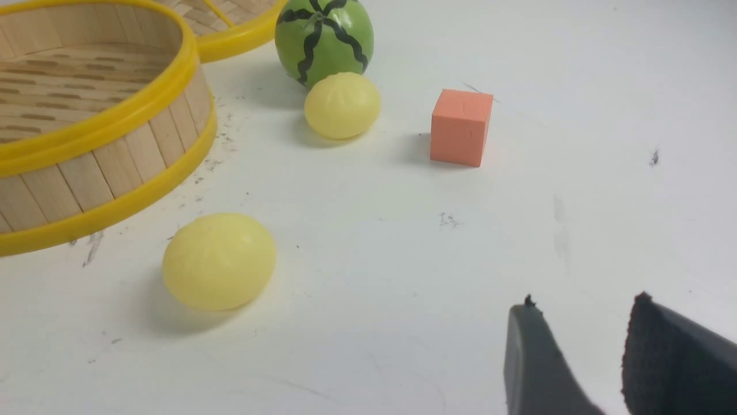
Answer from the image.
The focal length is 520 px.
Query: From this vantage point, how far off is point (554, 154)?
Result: 34.9 centimeters.
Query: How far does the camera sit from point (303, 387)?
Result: 23.6 centimeters.
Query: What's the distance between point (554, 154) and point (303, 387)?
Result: 22.3 centimeters.
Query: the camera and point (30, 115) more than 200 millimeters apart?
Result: Yes.
